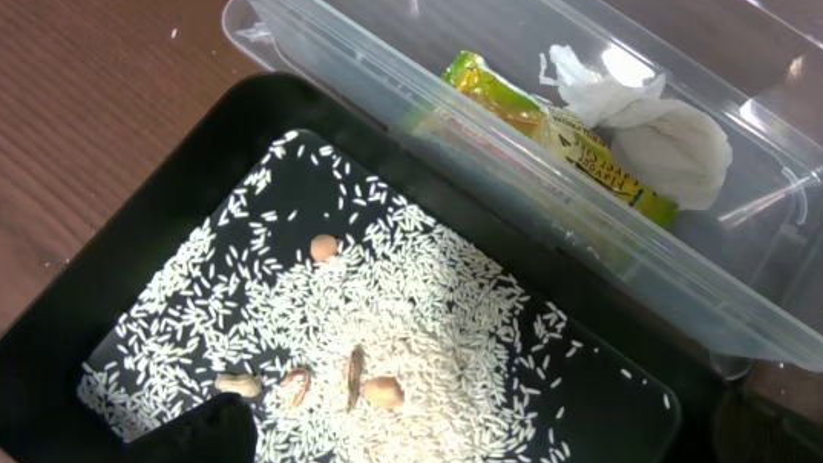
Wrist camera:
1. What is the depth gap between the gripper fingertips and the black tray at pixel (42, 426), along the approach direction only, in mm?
Roughly 82 mm ahead of the tips.
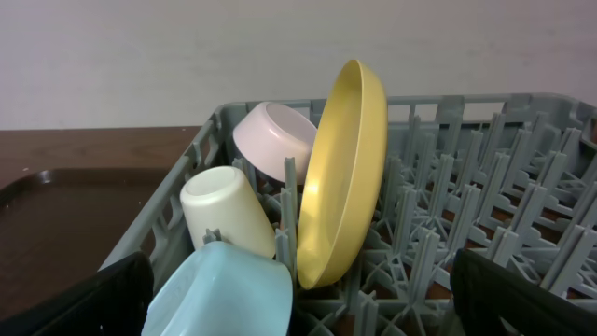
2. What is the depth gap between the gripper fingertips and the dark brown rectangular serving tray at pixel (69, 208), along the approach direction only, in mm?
Roughly 269 mm ahead of the tips.
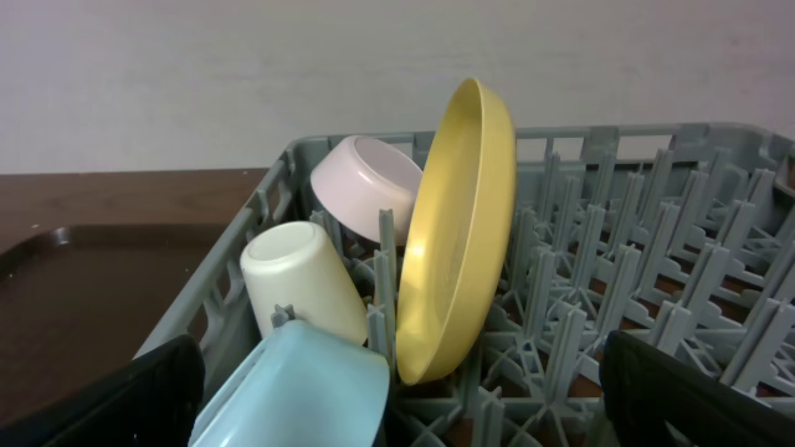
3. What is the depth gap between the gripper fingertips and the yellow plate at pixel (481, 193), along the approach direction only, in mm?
Roughly 83 mm ahead of the tips.
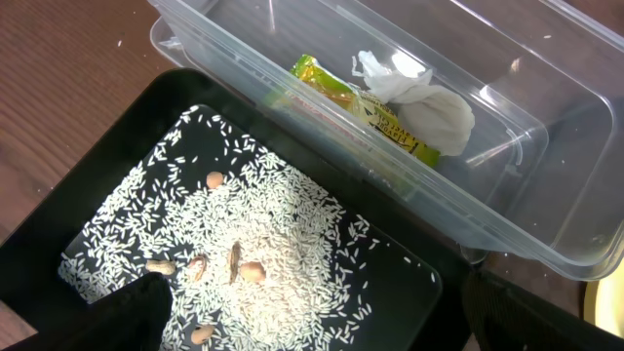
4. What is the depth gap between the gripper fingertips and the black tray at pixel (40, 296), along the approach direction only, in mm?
Roughly 82 mm ahead of the tips.
